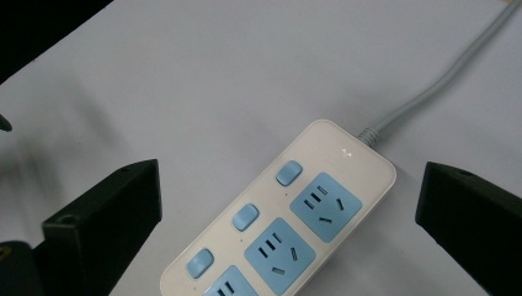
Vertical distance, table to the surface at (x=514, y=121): 0 centimeters
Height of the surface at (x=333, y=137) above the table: 3 centimeters
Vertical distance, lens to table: 21 centimeters
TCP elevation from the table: 10 centimeters
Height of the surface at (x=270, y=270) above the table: 3 centimeters
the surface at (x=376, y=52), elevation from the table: 0 centimeters
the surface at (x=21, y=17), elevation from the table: 2 centimeters
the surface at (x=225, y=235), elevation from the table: 3 centimeters
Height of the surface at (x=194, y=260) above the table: 3 centimeters
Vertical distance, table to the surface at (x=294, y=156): 3 centimeters
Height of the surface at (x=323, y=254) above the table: 3 centimeters
